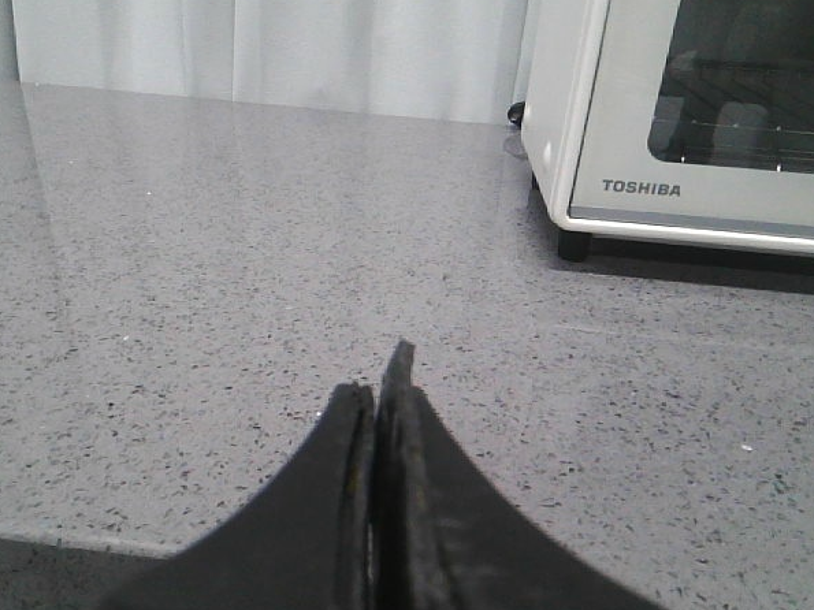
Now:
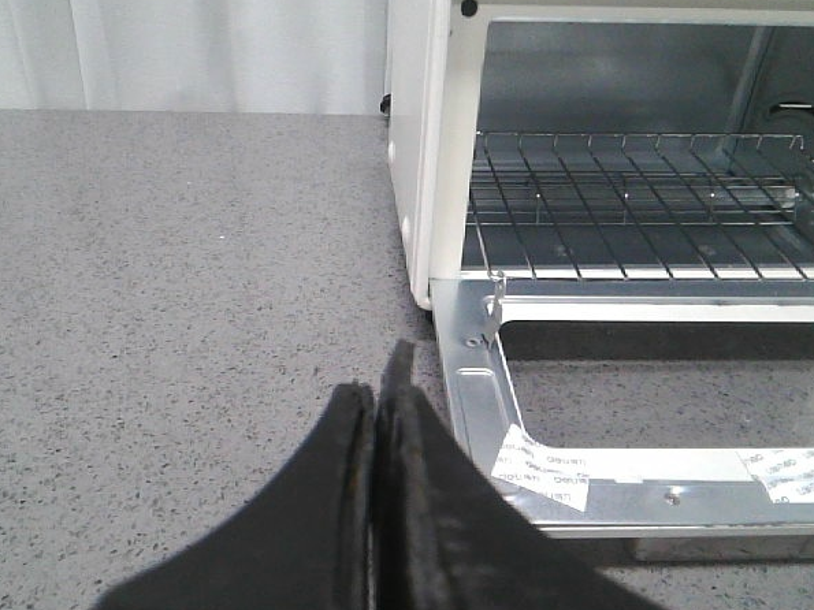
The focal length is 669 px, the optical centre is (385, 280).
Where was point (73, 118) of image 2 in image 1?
[220, 107]
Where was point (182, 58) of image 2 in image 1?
[325, 58]
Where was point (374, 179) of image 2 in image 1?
[501, 163]
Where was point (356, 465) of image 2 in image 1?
on the gripper
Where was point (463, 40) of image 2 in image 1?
out of view
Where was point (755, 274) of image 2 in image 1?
out of view
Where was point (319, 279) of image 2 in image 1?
[448, 221]
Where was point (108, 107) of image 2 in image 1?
[252, 101]
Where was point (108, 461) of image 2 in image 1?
[245, 316]
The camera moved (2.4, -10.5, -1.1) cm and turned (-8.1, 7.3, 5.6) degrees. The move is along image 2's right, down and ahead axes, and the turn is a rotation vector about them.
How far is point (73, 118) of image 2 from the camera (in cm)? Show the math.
In image 1: (220, 107)
Lens distortion: small
With the camera's turn undone = (220, 107) rotated by (8.1, -7.3, -5.6) degrees = (93, 15)
Disparity in y = 15 − 118 = -103 px
Pixels from centre = 15 − 280 = -265 px
Depth = (focal length × move down − pixels from centre × move ahead) / disparity = (669 × (-10.5) − (-265) × (-1.1)) / (-103) = (-7024.5 − 291.5) / (-103) = -7316 / (-103) = 71.0 cm
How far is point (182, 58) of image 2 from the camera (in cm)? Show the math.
In image 1: (325, 58)
Lens distortion: small
With the camera's turn undone = (325, 58) rotated by (8.1, -7.3, -5.6) degrees = (203, -47)
Disparity in y = -47 − 58 = -105 px
Pixels from centre = -47 − 280 = -327 px
Depth = (focal length × move down − pixels from centre × move ahead) / disparity = (669 × (-10.5) − (-327) × (-1.1)) / (-105) = (-7024.5 − 359.7) / (-105) = -7384.2 / (-105) = 70.3 cm
